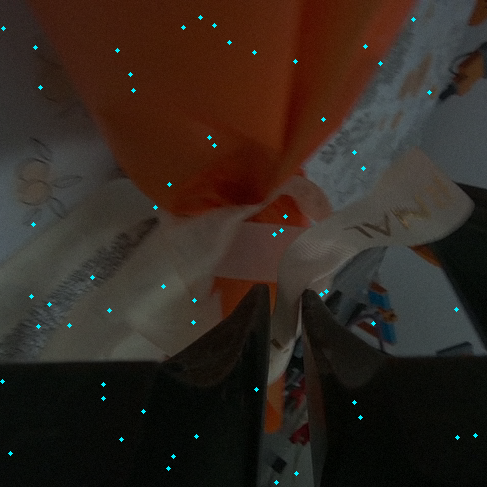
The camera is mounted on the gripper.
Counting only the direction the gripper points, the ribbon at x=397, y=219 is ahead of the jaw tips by 0.013 meters.
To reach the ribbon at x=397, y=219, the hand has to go right.
